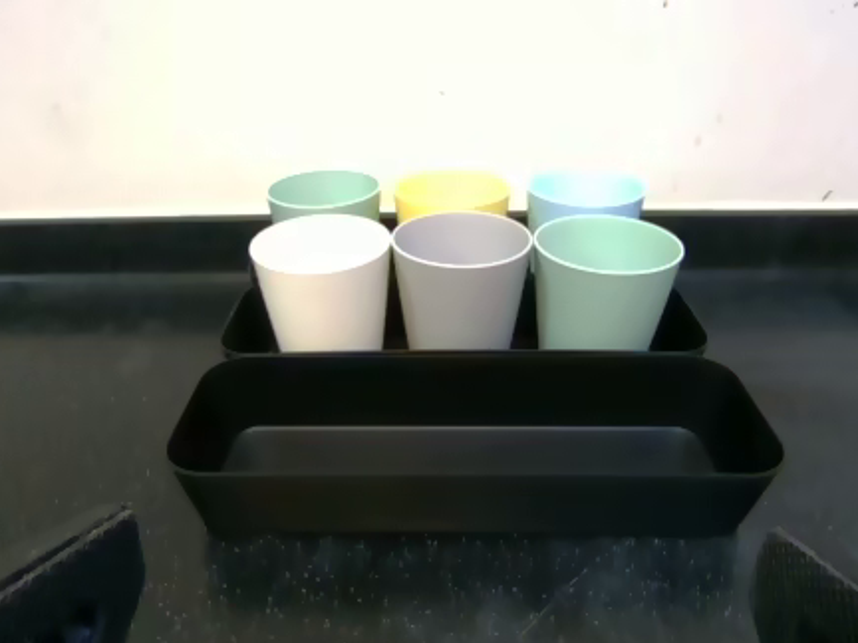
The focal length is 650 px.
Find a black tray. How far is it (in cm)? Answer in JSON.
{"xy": [535, 443], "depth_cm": 34.0}
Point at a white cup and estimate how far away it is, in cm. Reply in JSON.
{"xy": [318, 255], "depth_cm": 37.7}
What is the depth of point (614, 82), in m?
0.444
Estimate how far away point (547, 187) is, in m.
0.429
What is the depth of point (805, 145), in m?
0.451
